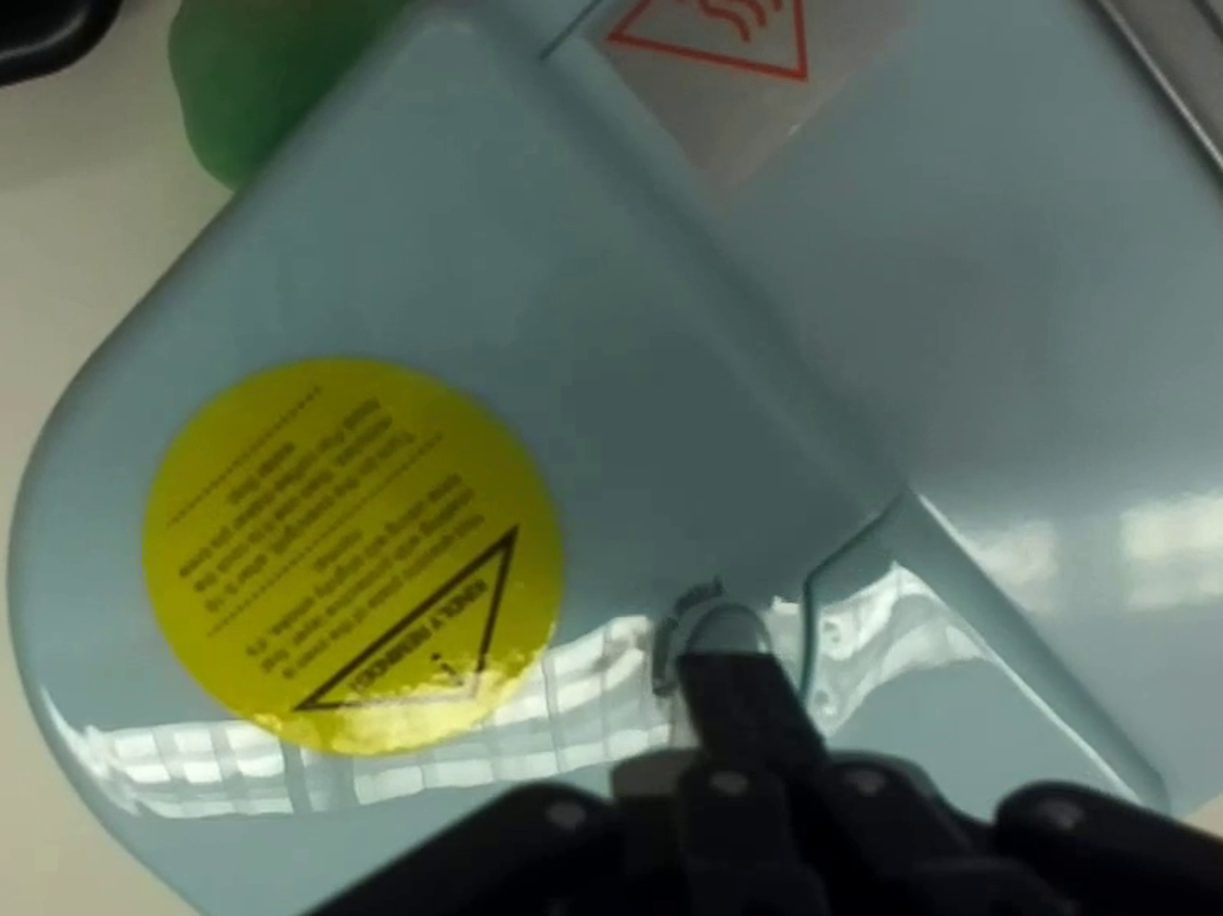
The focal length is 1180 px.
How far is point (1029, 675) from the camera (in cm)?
18.5
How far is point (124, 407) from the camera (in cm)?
17.3
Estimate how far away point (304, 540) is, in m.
0.179
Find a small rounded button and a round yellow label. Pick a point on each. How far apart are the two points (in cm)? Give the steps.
Small rounded button: at (723, 633), depth ~ 17.9 cm
Round yellow label: at (355, 553), depth ~ 18.0 cm
Offset in the image plane ~ 5.7 cm
Depth offset = 18.0 - 17.9 = 0.1 cm
Straight-line distance = sqrt(offset in the image plane**2 + depth offset**2) = sqrt(5.7**2 + 0.1**2) = 5.7 cm
